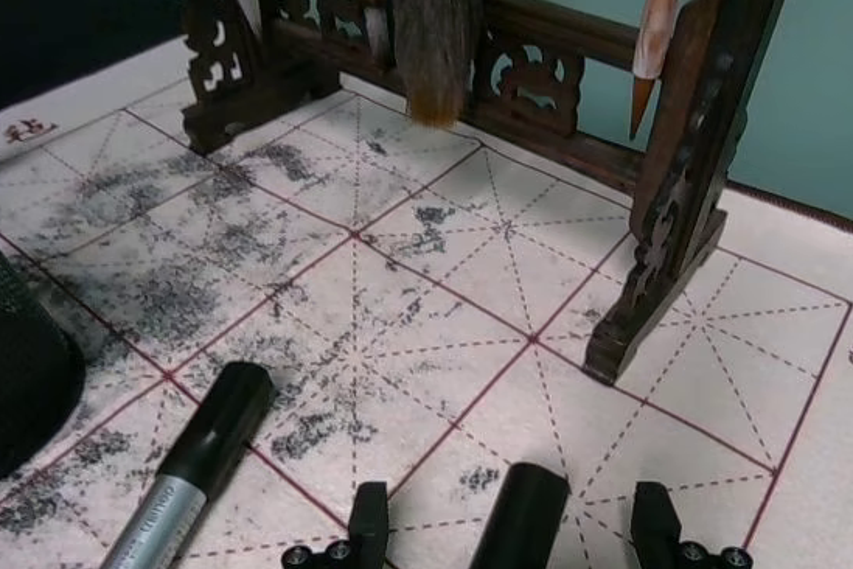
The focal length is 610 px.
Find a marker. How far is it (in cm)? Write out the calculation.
Position in the image: (191, 478)
Endpoints: (134, 516), (181, 545)
Span in pixels = sqrt((181 - 134)^2 + (545 - 516)^2) = 55 px
Actual span: about 1.6 cm
Depth = focal length * actual span / span in pixels = 610 * 1.6 / 55 = 17.7 cm
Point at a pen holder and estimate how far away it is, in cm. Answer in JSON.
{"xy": [36, 361], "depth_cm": 20.6}
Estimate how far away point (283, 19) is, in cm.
30.7
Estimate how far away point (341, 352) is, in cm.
24.0
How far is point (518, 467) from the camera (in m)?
0.189
